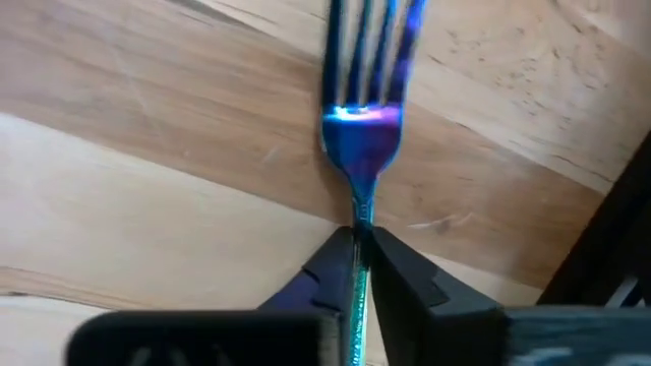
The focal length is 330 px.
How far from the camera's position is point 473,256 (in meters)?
0.121

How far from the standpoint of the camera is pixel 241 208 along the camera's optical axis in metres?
0.104

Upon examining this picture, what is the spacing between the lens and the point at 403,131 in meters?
0.102

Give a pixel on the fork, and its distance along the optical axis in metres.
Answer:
[362, 132], 0.096 metres

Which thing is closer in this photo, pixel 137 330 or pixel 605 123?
pixel 137 330

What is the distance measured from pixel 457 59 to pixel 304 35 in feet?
0.146

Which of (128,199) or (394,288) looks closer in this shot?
(394,288)

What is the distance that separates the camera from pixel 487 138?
0.106 m

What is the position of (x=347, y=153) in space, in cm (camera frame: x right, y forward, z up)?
(0.4, 9.7, 0.9)

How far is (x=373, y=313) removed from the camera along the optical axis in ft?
0.402

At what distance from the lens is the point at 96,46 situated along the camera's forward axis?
84mm

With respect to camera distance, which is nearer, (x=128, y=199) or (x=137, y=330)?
(x=137, y=330)

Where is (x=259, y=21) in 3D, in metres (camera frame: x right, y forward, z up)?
(-0.019, 0.087, 0.043)

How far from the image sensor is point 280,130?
97mm

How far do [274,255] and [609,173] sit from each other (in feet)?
0.397

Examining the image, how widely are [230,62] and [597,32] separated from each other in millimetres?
108

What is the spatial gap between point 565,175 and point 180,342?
0.414 feet

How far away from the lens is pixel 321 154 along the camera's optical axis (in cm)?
10.1
